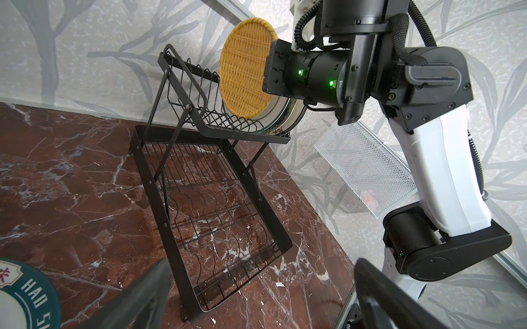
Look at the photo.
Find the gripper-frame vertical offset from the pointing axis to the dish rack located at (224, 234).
27.7 centimetres down
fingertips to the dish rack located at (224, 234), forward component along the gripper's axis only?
~28.2 centimetres
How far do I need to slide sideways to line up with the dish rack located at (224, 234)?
9.7 centimetres to the left
